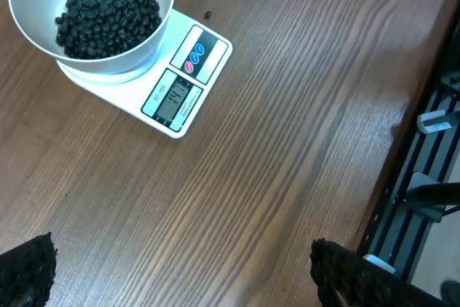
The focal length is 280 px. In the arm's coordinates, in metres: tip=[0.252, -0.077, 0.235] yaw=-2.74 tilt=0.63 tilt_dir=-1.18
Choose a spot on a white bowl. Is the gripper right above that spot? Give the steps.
White bowl: at (34, 13)
Going straight down, the gripper lands at: (188, 216)
Offset right in the image ≈ -0.168 m
Offset up in the image ≈ 0.216 m
Image right, in the arm's axes = (cos(yaw), sin(yaw)) = (cos(-2.74), sin(-2.74)) = (-0.920, -0.391)
Image up, in the arm's axes = (-sin(yaw), cos(yaw)) = (0.391, -0.920)
Move = offset right * image right + offset up * image up = -0.168 * (-0.920, -0.391) + 0.216 * (0.391, -0.920) = (0.239, -0.133) m
Target = tip + move = (0.252, -0.077) + (0.239, -0.133) = (0.491, -0.210) m
Distance to move = sqrt(0.239^2 + (-0.133)^2) = 0.274 m
Lined up (within 0.02 m)? 0.274 >= 0.02, so no
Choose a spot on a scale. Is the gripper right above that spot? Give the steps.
Scale: at (159, 92)
Going straight down, the gripper lands at: (188, 216)
Offset right in the image ≈ -0.037 m
Offset up in the image ≈ 0.151 m
Image right, in the arm's axes = (cos(yaw), sin(yaw)) = (cos(-2.74), sin(-2.74)) = (-0.920, -0.391)
Image up, in the arm's axes = (-sin(yaw), cos(yaw)) = (0.391, -0.920)
Move = offset right * image right + offset up * image up = -0.037 * (-0.920, -0.391) + 0.151 * (0.391, -0.920) = (0.093, -0.124) m
Target = tip + move = (0.252, -0.077) + (0.093, -0.124) = (0.345, -0.201) m
Distance to move = sqrt(0.093^2 + (-0.124)^2) = 0.155 m
Lined up (within 0.02 m)? 0.155 >= 0.02, so no
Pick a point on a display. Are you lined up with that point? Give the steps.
Display: at (178, 92)
Going straight down, the gripper lands at: (188, 216)
Offset right in the image ≈ -0.014 m
Offset up in the image ≈ 0.154 m
Image right, in the arm's axes = (cos(yaw), sin(yaw)) = (cos(-2.74), sin(-2.74)) = (-0.920, -0.391)
Image up, in the arm's axes = (-sin(yaw), cos(yaw)) = (0.391, -0.920)
Move = offset right * image right + offset up * image up = -0.014 * (-0.920, -0.391) + 0.154 * (0.391, -0.920) = (0.073, -0.136) m
Target = tip + move = (0.252, -0.077) + (0.073, -0.136) = (0.325, -0.213) m
Distance to move = sqrt(0.073^2 + (-0.136)^2) = 0.154 m
Lined up (within 0.02 m)? 0.154 >= 0.02, so no
